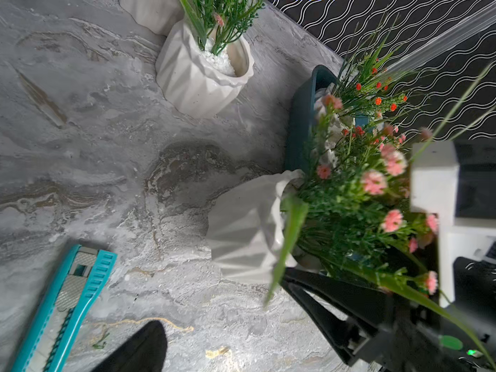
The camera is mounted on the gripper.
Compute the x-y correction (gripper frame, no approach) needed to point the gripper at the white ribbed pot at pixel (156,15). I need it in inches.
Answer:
Left 5.8 in, then up 5.7 in
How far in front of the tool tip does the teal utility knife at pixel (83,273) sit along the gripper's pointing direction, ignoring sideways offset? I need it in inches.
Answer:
3.3 in
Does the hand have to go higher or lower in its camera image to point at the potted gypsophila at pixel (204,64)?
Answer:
Up
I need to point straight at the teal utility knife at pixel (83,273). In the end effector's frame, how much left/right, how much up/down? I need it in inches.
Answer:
Left 6.3 in, then down 1.9 in
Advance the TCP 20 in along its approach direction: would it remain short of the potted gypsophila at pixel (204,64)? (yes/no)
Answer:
No
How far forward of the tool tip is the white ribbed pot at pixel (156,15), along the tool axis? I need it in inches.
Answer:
11.1 in
